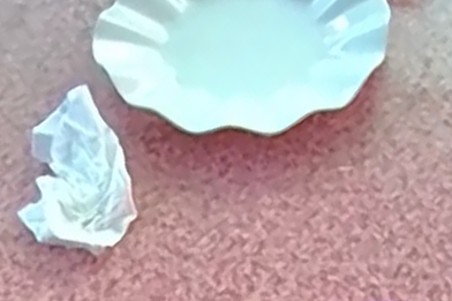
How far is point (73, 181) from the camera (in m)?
0.454
